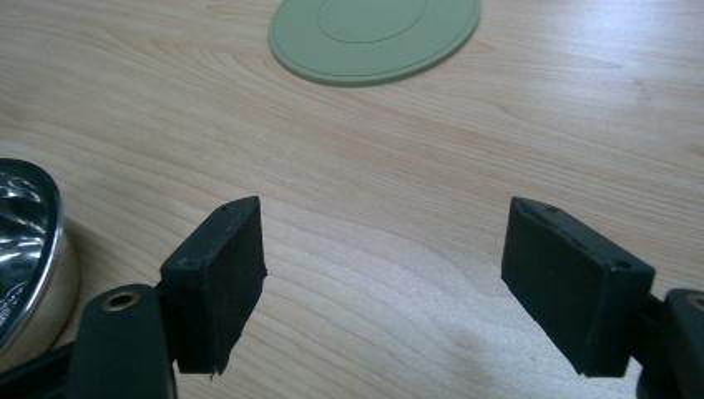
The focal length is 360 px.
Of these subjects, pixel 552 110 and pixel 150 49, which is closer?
pixel 552 110

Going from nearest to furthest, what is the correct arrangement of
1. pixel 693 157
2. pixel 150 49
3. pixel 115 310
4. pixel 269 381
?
1. pixel 115 310
2. pixel 269 381
3. pixel 693 157
4. pixel 150 49

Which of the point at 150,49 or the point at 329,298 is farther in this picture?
the point at 150,49

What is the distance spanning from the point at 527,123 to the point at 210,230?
18.3 centimetres

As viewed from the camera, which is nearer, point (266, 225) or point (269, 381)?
point (269, 381)

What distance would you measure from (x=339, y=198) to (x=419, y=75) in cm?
10.2

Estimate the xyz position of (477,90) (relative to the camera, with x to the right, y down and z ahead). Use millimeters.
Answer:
(77, -66, 219)

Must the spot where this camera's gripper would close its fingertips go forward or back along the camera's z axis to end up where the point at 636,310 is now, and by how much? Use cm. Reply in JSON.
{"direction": "back", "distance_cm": 4.6}

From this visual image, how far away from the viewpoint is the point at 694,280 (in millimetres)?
147

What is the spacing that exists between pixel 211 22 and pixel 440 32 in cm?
19.8

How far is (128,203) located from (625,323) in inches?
9.48

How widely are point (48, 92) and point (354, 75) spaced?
0.26 meters

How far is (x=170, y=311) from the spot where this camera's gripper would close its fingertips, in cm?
6.4

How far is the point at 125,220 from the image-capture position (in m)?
0.21

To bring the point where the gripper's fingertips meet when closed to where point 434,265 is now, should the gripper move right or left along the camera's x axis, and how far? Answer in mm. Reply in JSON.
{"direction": "right", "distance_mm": 29}

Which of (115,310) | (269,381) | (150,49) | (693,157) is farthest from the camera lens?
(150,49)

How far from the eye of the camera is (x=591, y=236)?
0.08 metres

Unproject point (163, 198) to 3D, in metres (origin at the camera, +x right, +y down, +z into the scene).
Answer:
(-0.113, 0.000, 0.215)

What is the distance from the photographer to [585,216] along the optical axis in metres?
0.17

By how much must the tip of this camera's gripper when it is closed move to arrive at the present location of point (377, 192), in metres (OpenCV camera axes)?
(0.005, -0.010, 0.080)

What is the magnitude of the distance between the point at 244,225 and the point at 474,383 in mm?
112

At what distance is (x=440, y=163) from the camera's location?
19.5 centimetres

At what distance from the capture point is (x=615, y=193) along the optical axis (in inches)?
6.73

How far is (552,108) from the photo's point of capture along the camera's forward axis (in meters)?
0.20

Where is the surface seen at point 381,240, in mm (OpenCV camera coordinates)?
(15, 20, 178)

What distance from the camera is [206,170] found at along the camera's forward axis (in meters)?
0.22

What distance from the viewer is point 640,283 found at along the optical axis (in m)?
0.07
